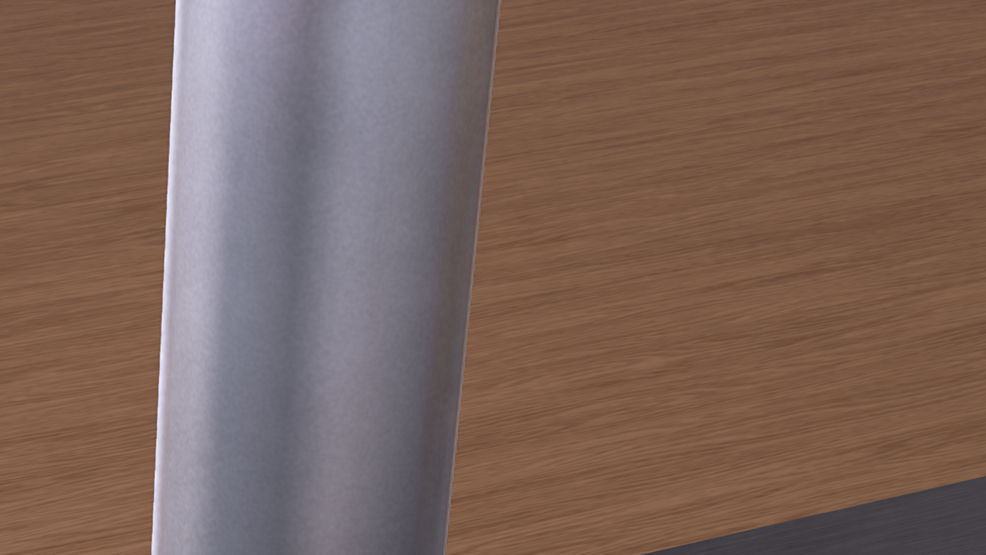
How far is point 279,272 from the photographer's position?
267 mm

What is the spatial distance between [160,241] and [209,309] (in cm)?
242.4

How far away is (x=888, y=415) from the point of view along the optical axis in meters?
2.179

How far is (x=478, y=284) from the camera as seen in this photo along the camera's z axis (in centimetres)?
251.1

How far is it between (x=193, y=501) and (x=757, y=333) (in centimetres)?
211.7

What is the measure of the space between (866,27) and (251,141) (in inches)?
126.66

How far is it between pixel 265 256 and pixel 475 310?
85.66 inches

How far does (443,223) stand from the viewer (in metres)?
0.274

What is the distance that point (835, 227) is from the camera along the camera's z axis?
2633 millimetres

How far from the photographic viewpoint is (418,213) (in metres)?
0.270

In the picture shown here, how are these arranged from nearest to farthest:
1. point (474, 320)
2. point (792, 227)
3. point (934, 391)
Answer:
point (934, 391) → point (474, 320) → point (792, 227)

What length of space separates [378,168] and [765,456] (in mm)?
1889

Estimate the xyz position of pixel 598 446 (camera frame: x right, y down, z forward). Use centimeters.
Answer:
(12.4, 19.7, 213.9)

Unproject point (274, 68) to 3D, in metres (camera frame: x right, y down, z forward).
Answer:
(-0.031, -0.029, 0.259)

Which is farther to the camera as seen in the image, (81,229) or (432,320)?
(81,229)

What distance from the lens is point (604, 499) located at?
2042 millimetres

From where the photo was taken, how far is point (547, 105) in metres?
3.076

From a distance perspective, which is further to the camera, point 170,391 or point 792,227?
point 792,227

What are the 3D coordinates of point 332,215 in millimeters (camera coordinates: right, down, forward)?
(-23, -9, 265)

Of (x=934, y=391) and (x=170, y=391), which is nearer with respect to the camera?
(x=170, y=391)

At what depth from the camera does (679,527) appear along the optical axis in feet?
6.528

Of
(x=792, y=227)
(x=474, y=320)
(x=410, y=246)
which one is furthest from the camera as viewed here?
(x=792, y=227)
